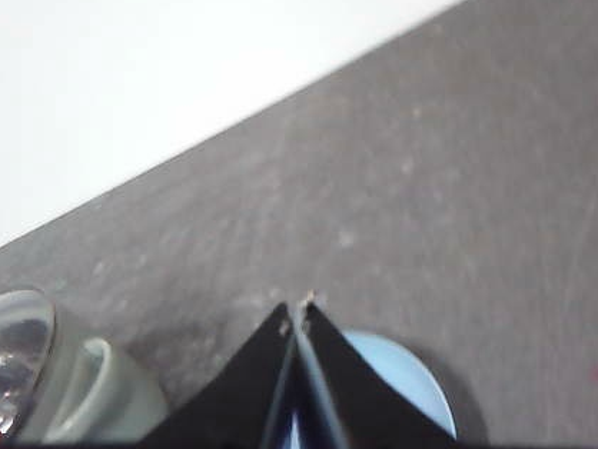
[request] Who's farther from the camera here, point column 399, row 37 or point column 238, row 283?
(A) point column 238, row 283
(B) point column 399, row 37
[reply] (B)
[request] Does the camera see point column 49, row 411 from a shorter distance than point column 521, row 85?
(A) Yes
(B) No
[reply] (A)
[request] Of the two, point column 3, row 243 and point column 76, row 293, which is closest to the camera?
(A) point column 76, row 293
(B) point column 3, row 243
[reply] (A)
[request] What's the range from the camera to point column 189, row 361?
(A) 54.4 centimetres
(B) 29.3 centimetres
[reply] (A)
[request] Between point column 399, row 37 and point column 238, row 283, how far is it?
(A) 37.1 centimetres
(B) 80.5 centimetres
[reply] (A)
